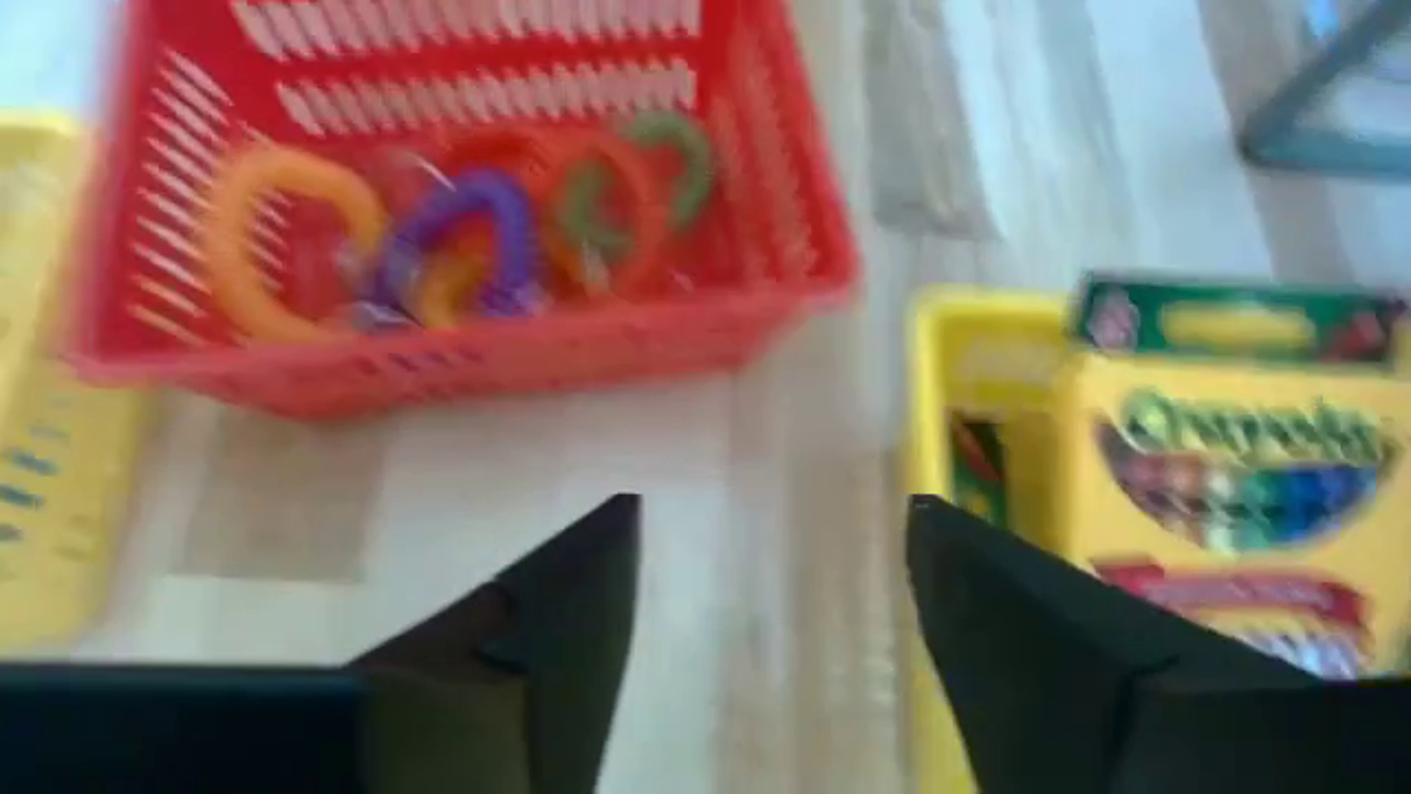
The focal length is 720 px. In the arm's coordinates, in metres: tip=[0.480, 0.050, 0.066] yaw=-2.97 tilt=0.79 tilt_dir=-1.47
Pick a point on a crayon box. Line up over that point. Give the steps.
Crayon box: pixel (1248, 462)
Going straight down, the gripper lands at: (727, 599)
Error right in the picture ≈ 0.099 m
Error up in the picture ≈ 0.019 m
Picture right, in the arm's axes = (cos(yaw), sin(yaw)) = (cos(-2.97), sin(-2.97)) = (-0.985, -0.171)
Picture up, in the arm's axes = (-sin(yaw), cos(yaw)) = (0.171, -0.985)
Move = error right × picture right + error up × picture up = 0.099 × (-0.985, -0.171) + 0.019 × (0.171, -0.985) = (-0.094, -0.036) m
Target = tip + move = (0.480, 0.050) + (-0.094, -0.036) = (0.386, 0.014) m
Length of the move = √((-0.094)² + (-0.036)²) = 0.101 m
Already lined up (within 0.02 m)? 0.101 ≥ 0.02, so no
